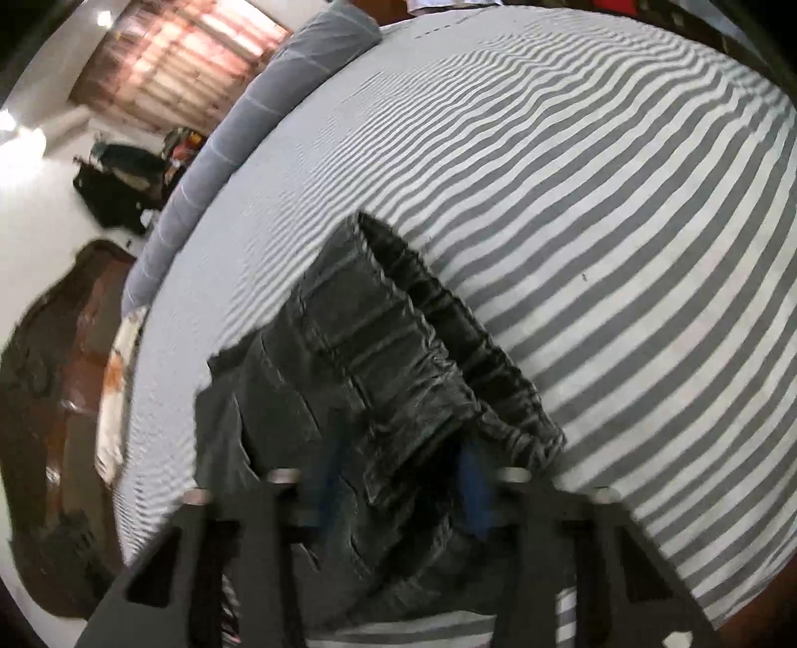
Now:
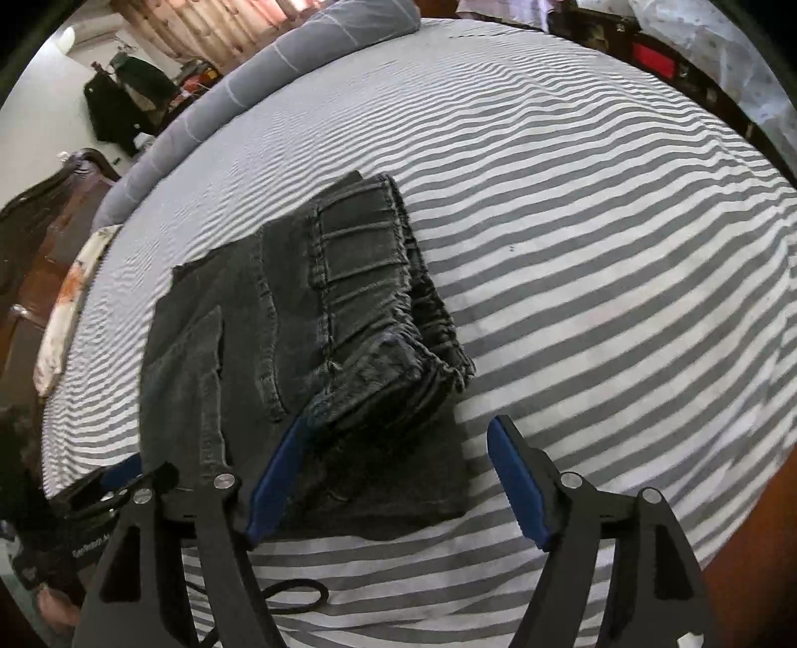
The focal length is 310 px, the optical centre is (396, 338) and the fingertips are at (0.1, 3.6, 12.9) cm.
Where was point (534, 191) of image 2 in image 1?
[583, 194]
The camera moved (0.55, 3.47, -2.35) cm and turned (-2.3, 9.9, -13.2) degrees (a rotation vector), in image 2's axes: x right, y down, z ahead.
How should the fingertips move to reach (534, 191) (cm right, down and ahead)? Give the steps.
Same point in image 1: (583, 194)
Lens distortion: too large to triangulate
Depth ≈ 17.3 cm
Right of the camera ≈ 9.1 cm
Down from the camera ≈ -9.8 cm
From the fingertips = (right, down, depth) - fingertips = (9.1, -9.8, 17.3) - (0.1, 3.6, 12.9) = (9.0, -13.4, 4.4) cm
Between the fingers? no
